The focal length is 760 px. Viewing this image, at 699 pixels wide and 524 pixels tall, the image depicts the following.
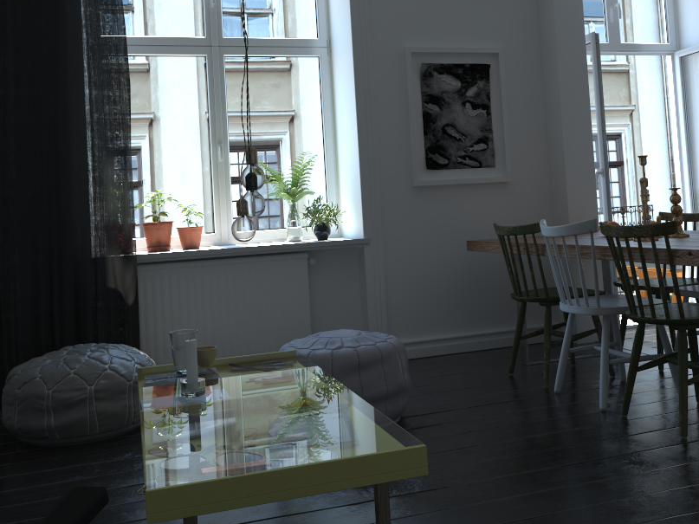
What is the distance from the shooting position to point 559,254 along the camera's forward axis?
369cm

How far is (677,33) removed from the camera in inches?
232

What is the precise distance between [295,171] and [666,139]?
1235 cm

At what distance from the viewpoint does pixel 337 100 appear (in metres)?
5.04

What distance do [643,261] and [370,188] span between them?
80.7 inches

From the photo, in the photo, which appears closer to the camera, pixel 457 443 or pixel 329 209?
pixel 457 443

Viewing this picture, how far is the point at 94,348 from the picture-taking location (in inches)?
144

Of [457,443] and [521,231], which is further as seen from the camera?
[521,231]

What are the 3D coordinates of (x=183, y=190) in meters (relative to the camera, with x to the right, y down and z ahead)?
(-1.06, -0.46, 4.90)

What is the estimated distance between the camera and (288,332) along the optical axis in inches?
183

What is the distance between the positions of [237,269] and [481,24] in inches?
88.4

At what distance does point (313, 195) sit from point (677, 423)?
277 centimetres

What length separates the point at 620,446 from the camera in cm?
291

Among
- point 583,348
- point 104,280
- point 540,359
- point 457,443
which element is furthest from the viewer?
point 540,359

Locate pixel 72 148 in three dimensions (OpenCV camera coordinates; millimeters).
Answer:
(-1494, -614, 4121)

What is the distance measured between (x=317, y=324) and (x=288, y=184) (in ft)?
2.94

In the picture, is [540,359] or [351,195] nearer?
[540,359]

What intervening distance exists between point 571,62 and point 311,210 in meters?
1.96

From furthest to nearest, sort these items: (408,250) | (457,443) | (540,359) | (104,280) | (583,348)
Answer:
(408,250) > (540,359) > (104,280) > (583,348) > (457,443)

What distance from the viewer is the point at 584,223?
131 inches

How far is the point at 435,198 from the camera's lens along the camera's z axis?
4.85 m

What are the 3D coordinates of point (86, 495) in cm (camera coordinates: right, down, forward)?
(-28, 25, 87)

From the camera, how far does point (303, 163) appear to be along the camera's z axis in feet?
16.7
